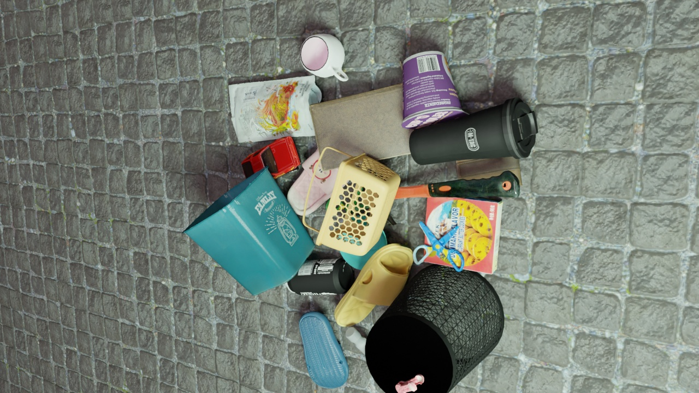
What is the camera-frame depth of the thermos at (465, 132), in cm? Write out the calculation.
Edge pixels: (409, 135), (537, 127)
Actual span parallel to the image plane ≈ 23.6 cm
Span in the image = √((537 - 409)² + (135 - 127)²) = 128 px
Focal length ≈ 500 px
Depth = focal length · actual span / span in the image = 500 · 23.6 / 128 = 92.2 cm
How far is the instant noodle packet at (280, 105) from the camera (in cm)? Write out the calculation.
Edge pixels: (230, 109), (321, 100)
Actual span parallel to the image plane ≈ 21.6 cm
Span in the image = √((321 - 230)² + (109 - 100)²) = 91 px
Depth = focal length · actual span / span in the image = 500 · 21.6 / 91 = 118.7 cm
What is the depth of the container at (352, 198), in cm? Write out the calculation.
Edge pixels: (374, 159), (345, 253)
Actual span parallel to the image plane ≈ 19.9 cm
Span in the image = √((374 - 345)² + (253 - 159)²) = 98 px
Depth = focal length · actual span / span in the image = 500 · 19.9 / 98 = 101.5 cm
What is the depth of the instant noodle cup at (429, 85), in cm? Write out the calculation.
Edge pixels: (427, 51), (427, 125)
Actual span parallel to the image plane ≈ 14.3 cm
Span in the image = 125 - 51 = 74 px
Depth = focal length · actual span / span in the image = 500 · 14.3 / 74 = 96.6 cm
